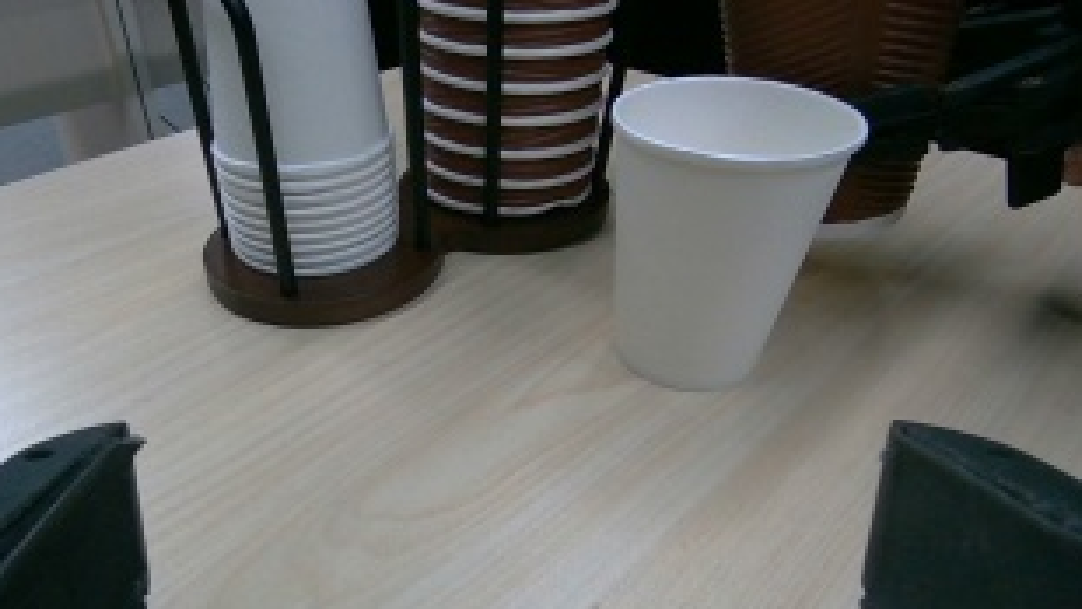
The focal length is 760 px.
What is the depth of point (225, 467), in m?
0.245
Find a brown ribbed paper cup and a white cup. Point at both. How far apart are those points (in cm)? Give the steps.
Brown ribbed paper cup: at (845, 33), depth ≈ 25.9 cm
White cup: at (695, 320), depth ≈ 25.2 cm
Difference in the image plane ≈ 11.4 cm
Depth difference = 25.9 − 25.2 = 0.7 cm
Straight-line distance = √(difference in the image plane² + depth difference²) = √(11.4² + 0.7²) = 11.4 cm
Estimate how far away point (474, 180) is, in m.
0.342
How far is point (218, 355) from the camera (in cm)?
29.4
